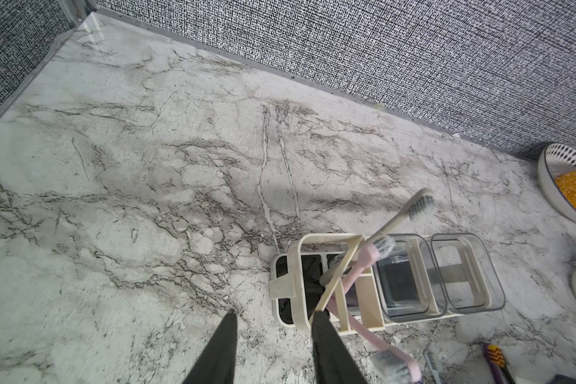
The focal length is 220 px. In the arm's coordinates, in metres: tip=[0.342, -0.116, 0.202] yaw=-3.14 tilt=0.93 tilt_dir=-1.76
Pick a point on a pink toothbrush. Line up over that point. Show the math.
Pink toothbrush: pixel (366, 256)
Going straight down, the gripper lands at: (230, 313)
Gap right in the image ≈ 0.060 m
Gap up in the image ≈ 0.031 m
Image right, in the arm's axes = (cos(yaw), sin(yaw)) = (cos(-3.14), sin(-3.14)) = (-1.000, -0.002)
Image up, in the arm's axes = (-sin(yaw), cos(yaw)) = (0.002, -1.000)
Move = gap right × image right + gap up × image up = 0.060 × (-1.000, -0.002) + 0.031 × (0.002, -1.000) = (-0.060, -0.031) m
Goal = tip + move = (0.342, -0.116) + (-0.060, -0.031) = (0.282, -0.147) m
Length of the move = √((-0.060)² + (-0.031)²) = 0.068 m
Lined up already (within 0.02 m)? 0.068 ≥ 0.02, so no
